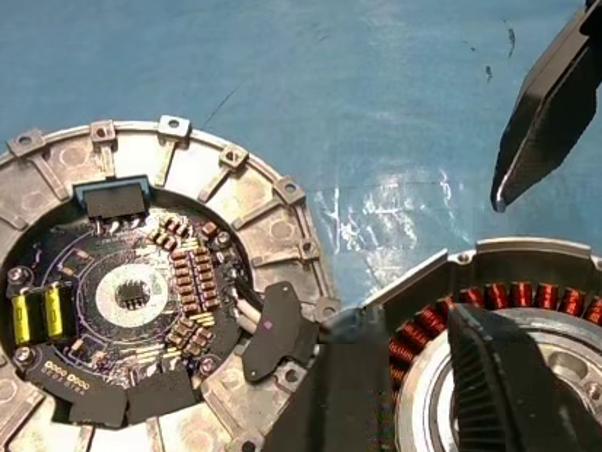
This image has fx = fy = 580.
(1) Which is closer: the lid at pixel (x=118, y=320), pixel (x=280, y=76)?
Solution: the lid at pixel (x=118, y=320)
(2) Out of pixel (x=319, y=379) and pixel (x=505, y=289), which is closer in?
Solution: pixel (x=319, y=379)
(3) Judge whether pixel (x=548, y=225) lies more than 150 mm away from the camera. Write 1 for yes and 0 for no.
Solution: 1
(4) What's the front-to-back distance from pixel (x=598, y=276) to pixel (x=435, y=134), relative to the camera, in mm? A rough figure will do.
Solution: 93 mm
